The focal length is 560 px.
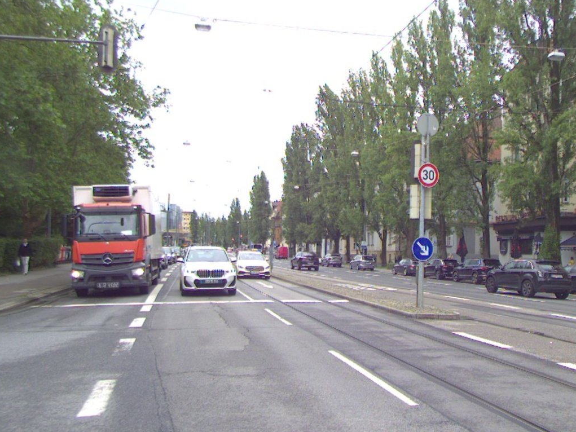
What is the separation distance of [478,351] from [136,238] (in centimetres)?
1297

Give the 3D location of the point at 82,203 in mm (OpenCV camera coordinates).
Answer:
(-6670, -361, 18469)

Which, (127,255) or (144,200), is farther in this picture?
(144,200)

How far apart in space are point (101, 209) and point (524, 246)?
41127 mm

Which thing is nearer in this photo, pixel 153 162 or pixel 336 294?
pixel 336 294

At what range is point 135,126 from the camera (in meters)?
37.5

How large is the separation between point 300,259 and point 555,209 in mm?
20528

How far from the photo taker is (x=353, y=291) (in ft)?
57.4

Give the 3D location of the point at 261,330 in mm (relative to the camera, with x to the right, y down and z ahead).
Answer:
(-473, 1974, 9854)

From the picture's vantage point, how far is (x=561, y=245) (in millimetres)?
42679

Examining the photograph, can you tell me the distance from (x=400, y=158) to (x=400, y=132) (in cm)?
258

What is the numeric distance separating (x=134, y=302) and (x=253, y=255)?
625 inches

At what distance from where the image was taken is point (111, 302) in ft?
49.1

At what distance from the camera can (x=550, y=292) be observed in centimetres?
2031

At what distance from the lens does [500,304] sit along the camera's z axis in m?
15.6

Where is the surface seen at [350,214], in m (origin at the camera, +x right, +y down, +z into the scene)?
(7.72, -0.19, 68.92)

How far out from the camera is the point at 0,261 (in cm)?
2747

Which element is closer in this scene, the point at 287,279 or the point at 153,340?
the point at 153,340

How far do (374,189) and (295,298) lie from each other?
46.7 m

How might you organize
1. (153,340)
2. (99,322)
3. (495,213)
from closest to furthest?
(153,340) < (99,322) < (495,213)

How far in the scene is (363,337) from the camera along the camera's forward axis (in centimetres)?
935

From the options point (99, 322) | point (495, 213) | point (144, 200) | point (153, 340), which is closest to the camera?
point (153, 340)

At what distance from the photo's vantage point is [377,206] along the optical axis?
205 feet
